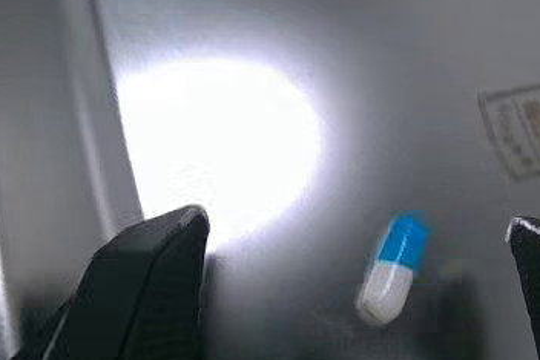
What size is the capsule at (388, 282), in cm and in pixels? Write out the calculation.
True span ~ 2.2 cm
Edges: (372, 324), (413, 217)
Apparent span = sqrt((413 - 372)**2 + (324 - 217)**2) = 115 px
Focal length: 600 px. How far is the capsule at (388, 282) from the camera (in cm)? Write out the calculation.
Distance from the camera = focal length * true span / apparent span = 600 * 2.2 / 115 = 11.5 cm
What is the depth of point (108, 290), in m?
0.07
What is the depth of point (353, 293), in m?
0.11
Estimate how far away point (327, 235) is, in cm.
11.6
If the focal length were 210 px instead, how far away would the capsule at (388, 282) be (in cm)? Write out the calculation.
Distance from the camera = focal length * true span / apparent span = 210 * 2.2 / 115 = 4.0 cm
